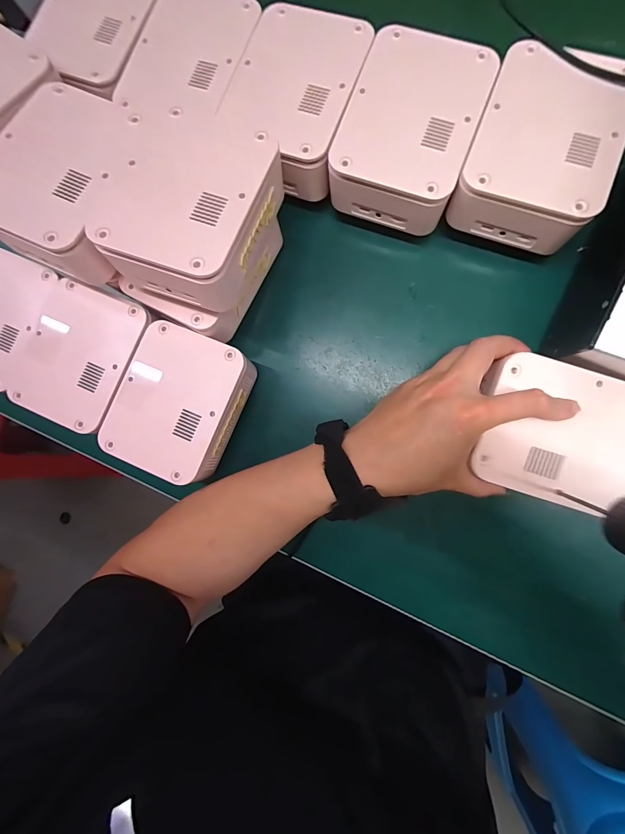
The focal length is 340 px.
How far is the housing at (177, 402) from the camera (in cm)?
31.7
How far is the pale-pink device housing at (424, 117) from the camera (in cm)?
27.1
